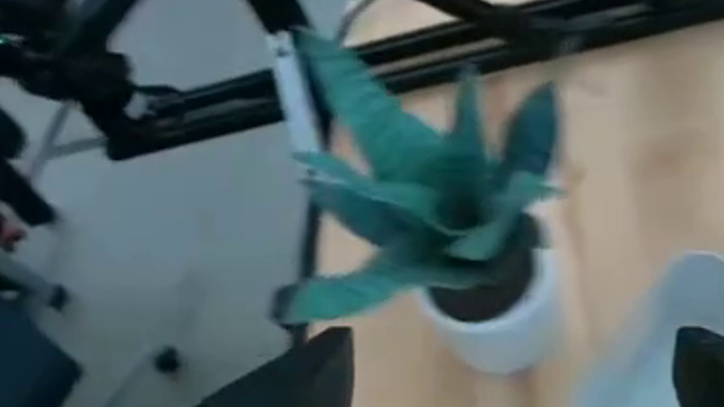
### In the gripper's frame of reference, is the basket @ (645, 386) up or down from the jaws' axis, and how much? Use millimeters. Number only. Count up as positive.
-184

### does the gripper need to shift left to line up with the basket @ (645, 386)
No

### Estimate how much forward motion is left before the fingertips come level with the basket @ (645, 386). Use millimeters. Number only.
266

